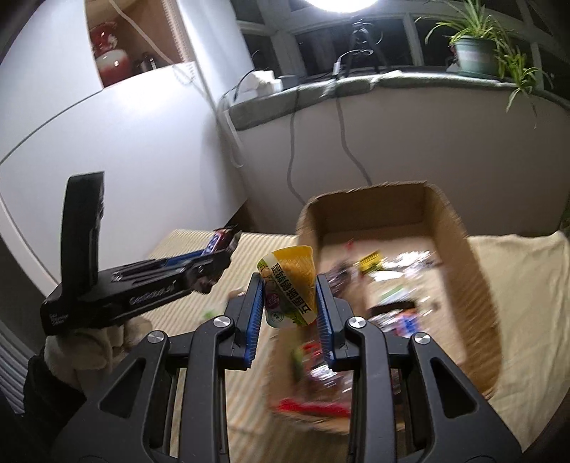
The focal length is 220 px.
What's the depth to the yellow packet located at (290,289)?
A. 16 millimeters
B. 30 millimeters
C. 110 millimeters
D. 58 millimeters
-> C
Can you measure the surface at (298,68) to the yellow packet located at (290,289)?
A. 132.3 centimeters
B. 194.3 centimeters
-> A
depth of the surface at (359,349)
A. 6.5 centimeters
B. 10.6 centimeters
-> A
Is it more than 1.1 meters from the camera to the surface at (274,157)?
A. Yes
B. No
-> B
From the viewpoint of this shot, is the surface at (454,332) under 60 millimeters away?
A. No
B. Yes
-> A
